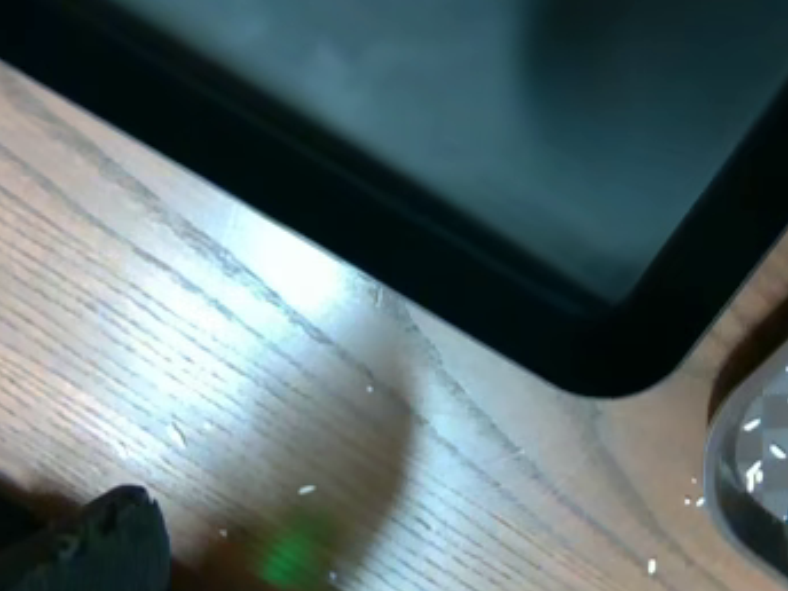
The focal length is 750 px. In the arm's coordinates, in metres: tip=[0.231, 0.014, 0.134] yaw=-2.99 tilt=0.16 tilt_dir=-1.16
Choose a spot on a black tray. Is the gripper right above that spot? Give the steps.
Black tray: at (528, 62)
Where the gripper would land: (487, 232)
Offset right in the picture ≈ 0.011 m
Offset up in the picture ≈ 0.052 m
Picture right, in the arm's axes = (cos(yaw), sin(yaw)) = (cos(-2.99), sin(-2.99)) = (-0.989, -0.151)
Picture up, in the arm's axes = (-sin(yaw), cos(yaw)) = (0.151, -0.989)
Move = offset right * picture right + offset up * picture up = 0.011 * (-0.989, -0.151) + 0.052 * (0.151, -0.989) = (-0.003, -0.053) m
Target = tip + move = (0.231, 0.014) + (-0.003, -0.053) = (0.228, -0.039) m
Distance to move = sqrt((-0.003)^2 + (-0.053)^2) = 0.053 m
Lined up (within 0.02 m)? 0.053 >= 0.02, so no
